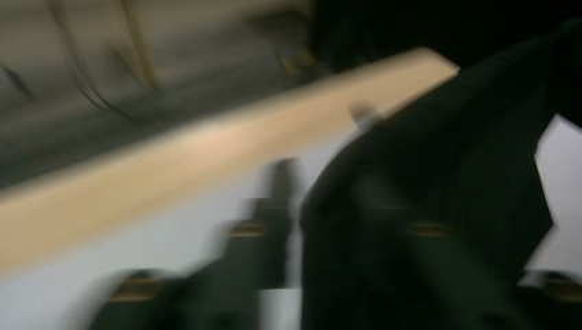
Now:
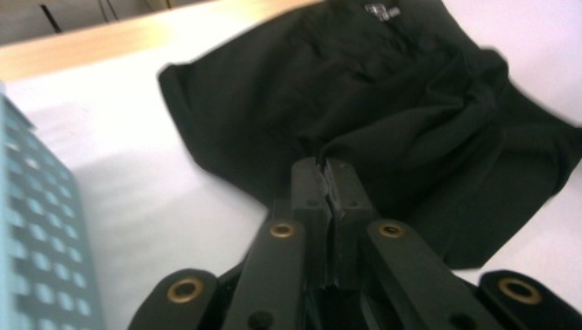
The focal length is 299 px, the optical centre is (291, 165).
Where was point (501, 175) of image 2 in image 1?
out of view
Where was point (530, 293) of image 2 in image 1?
on the gripper
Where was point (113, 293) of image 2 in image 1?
out of view
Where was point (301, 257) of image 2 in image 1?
on the gripper
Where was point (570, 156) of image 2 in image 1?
out of view
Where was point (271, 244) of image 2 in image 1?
on the gripper
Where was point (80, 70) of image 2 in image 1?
[88, 253]
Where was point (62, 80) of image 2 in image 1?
[69, 271]
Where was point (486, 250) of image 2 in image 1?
out of view
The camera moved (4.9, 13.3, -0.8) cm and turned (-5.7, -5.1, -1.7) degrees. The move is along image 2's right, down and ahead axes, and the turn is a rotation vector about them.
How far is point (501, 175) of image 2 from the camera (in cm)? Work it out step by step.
Same point in image 1: out of view, so can't triangulate
Depth ≈ 23.0 cm
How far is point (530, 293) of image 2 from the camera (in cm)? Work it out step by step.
Same point in image 1: it moves with the camera, so can't triangulate
Depth ≈ 5.5 cm
